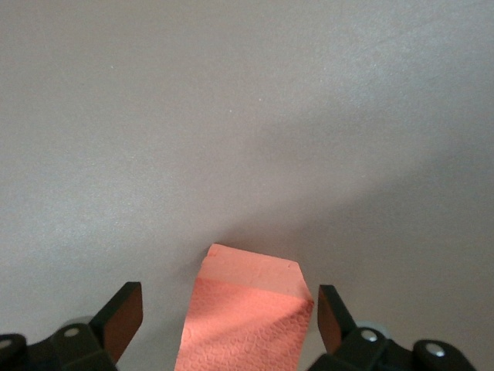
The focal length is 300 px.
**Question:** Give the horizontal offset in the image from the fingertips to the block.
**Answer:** 0.011 m to the right.

